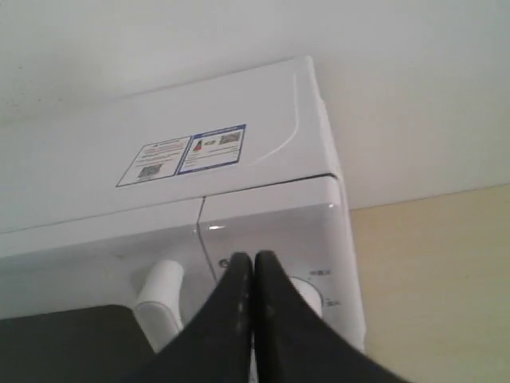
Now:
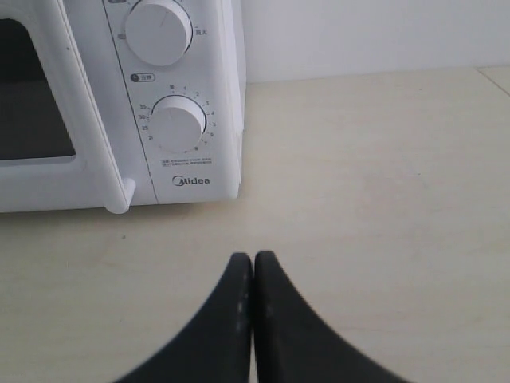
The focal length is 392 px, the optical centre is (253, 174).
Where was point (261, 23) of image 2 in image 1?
[351, 160]
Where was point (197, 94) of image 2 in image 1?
hidden
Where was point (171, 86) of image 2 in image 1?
hidden
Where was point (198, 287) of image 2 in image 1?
out of view
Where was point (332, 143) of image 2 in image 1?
[473, 314]
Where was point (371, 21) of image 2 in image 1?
[479, 140]
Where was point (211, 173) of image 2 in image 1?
out of view
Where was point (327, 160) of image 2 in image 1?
[475, 348]
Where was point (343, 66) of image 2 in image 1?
[449, 187]
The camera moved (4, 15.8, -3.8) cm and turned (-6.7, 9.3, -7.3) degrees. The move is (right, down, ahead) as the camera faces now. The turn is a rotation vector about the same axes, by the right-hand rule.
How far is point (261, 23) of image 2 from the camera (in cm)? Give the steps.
Same point in image 1: (351, 160)
Lens distortion: small
With the camera's turn undone = (351, 160) rotated by (6.7, -9.3, 7.3) degrees = (290, 123)
Shift in y = 123 − 23 = 100 px
Pixels from centre = 123 − 174 = -51 px
Depth = (focal length × move down − pixels from centre × move ahead) / shift = (392 × 15.8 − (-51) × (-3.8)) / 100 = (6193.6 − 193.8) / 100 = 5999.8 / 100 = 60.0 cm
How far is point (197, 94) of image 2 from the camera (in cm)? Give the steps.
Same point in image 1: hidden, so can't triangulate
Estimated depth ≈ 31.8 cm
